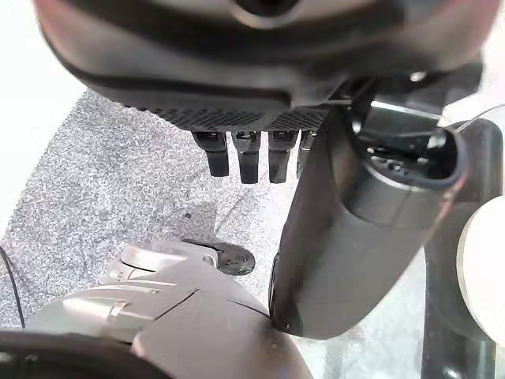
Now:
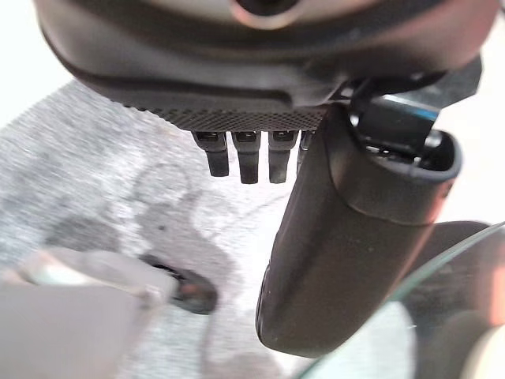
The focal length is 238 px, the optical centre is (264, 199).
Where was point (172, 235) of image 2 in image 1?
[198, 219]
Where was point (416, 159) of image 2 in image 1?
on the gripper
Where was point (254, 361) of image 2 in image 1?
hidden
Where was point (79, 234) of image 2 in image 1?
[126, 238]
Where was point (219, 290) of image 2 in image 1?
[250, 253]
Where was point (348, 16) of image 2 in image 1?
on the gripper
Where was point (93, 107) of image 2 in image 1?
[99, 132]
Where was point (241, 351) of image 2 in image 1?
hidden
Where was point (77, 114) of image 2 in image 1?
[89, 142]
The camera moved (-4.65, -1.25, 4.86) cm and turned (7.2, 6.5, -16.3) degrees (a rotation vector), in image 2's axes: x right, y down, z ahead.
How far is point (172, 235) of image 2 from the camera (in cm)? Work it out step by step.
Same point in image 1: (198, 219)
Lens distortion: small
Without the rotation = (198, 219) rotated by (-7.2, -6.5, 16.3) degrees = (159, 226)
Disparity in x = 159 - 172 = -13 px
Pixels from centre = 159 - 264 = -105 px
Depth = (focal length * move right - pixels from centre * move ahead) / disparity = (238 * (-4.65) - (-105) * 4.86) / (-13) = (-1106.7 - (-510.3)) / (-13) = -596.4 / (-13) = 45.9 cm
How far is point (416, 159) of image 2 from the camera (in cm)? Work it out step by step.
Same point in image 1: it moves with the camera, so can't triangulate
Depth by eye ≈ 5.4 cm
